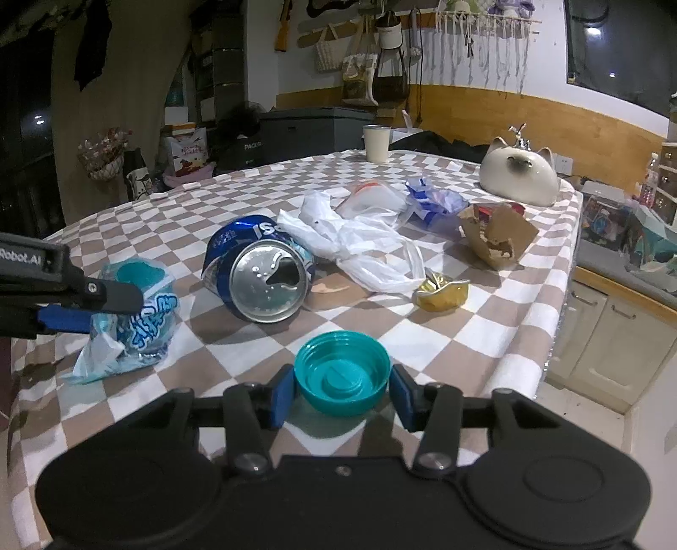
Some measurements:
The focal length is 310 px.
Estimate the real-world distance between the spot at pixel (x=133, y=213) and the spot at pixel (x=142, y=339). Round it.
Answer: 0.45 m.
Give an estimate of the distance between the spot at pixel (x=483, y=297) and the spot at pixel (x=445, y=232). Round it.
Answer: 0.14 m.
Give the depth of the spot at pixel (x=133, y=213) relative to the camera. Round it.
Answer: 0.48 m.
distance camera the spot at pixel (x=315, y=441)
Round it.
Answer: 0.14 m.
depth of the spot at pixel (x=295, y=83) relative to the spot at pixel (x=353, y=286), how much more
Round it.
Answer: 1.79 m.
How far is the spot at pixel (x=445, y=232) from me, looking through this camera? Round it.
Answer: 0.37 m.
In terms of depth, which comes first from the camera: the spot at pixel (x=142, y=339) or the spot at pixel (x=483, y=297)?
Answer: The spot at pixel (x=142, y=339).
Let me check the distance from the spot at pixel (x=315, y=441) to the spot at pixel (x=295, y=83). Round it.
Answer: 2.57 m.
